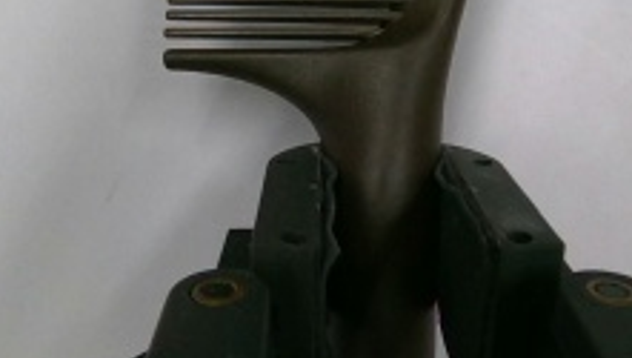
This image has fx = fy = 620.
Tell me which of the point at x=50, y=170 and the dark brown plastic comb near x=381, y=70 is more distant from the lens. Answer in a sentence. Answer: In terms of distance to the camera, between the point at x=50, y=170 and the dark brown plastic comb near x=381, y=70 the larger belongs to the point at x=50, y=170.
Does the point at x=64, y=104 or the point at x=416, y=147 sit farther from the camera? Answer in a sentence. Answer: Between the point at x=416, y=147 and the point at x=64, y=104, the one that lies farther from the camera is the point at x=64, y=104.
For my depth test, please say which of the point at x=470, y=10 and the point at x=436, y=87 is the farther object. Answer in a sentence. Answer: As for the point at x=470, y=10 and the point at x=436, y=87, the farther away is the point at x=470, y=10.
